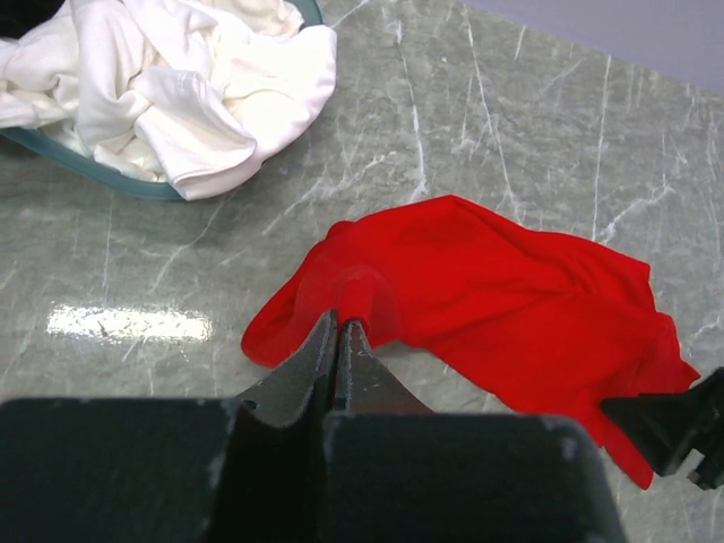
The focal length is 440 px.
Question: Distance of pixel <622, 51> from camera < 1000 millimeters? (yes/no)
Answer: Yes.

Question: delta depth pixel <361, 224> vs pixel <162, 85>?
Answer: Approximately 123 millimeters.

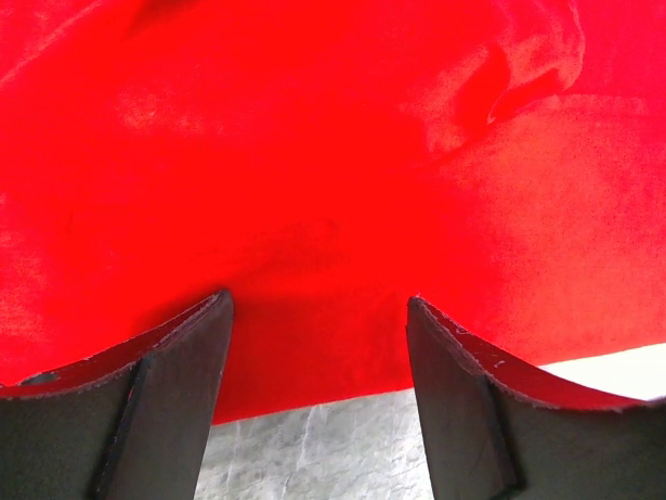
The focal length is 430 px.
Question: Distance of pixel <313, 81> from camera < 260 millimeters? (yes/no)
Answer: Yes.

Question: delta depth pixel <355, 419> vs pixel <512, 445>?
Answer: Approximately 120 millimeters.

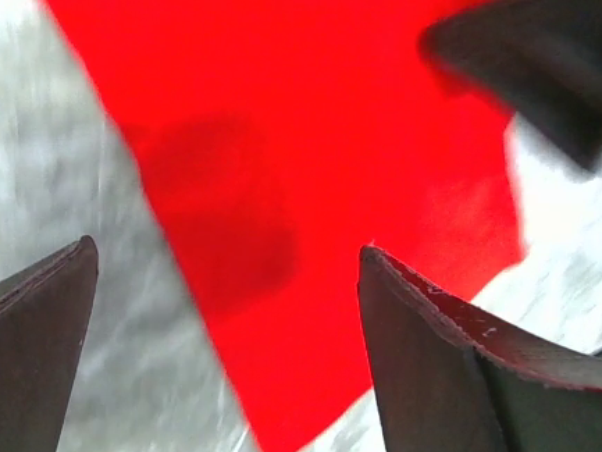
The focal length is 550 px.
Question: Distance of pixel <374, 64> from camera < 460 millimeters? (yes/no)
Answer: Yes.

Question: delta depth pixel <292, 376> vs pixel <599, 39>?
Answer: Approximately 62 millimeters.

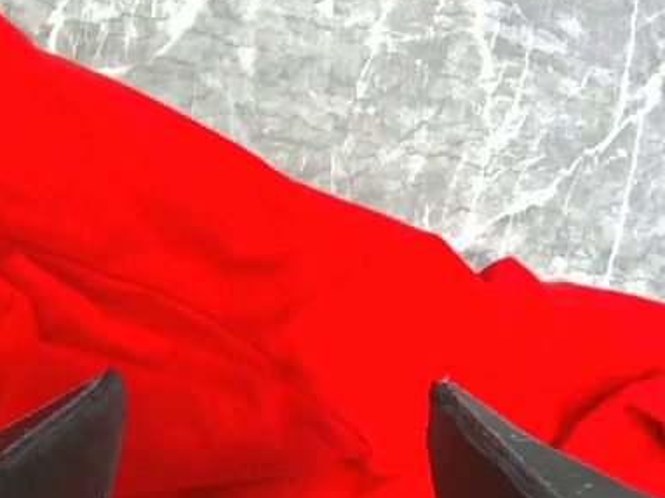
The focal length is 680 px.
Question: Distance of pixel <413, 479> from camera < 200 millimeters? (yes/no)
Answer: No.

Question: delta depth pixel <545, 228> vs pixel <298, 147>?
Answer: Approximately 78 millimeters.

